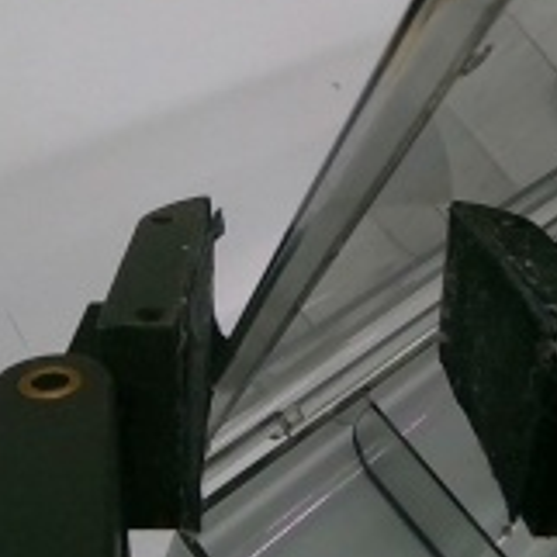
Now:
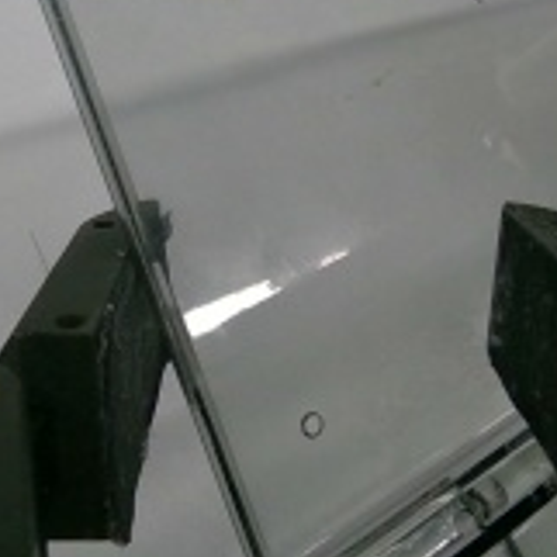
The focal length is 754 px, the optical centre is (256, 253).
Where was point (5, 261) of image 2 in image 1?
out of view
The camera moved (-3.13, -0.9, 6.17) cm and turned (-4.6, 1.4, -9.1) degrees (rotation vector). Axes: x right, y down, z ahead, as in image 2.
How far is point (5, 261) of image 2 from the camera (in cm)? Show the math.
In image 1: out of view, so can't triangulate
Depth ≈ 14.3 cm
